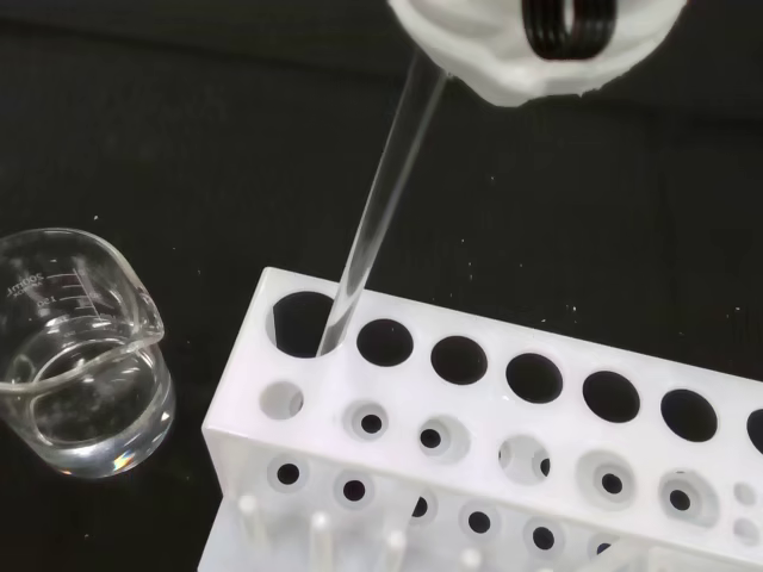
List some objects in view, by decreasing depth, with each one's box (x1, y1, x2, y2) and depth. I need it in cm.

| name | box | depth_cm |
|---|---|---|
| white test tube rack | [199, 269, 763, 572] | 27.3 |
| clear glass beaker | [0, 229, 175, 478] | 25.1 |

